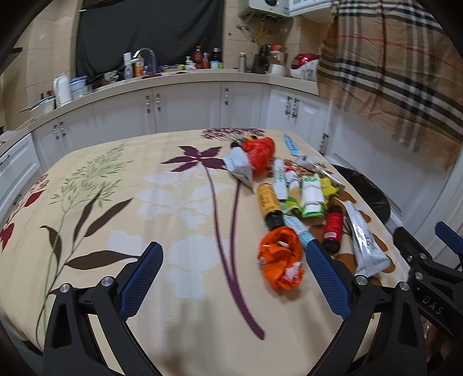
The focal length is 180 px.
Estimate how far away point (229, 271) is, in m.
0.16
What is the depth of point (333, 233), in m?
0.17
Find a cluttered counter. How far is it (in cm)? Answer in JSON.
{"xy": [162, 75], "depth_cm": 87.2}
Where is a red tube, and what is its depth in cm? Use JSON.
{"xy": [333, 228], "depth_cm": 17.4}
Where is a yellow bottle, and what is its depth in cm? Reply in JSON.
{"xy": [269, 202], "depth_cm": 20.8}
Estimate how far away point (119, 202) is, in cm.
22.3
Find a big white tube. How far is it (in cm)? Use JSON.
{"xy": [366, 243], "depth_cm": 15.1}
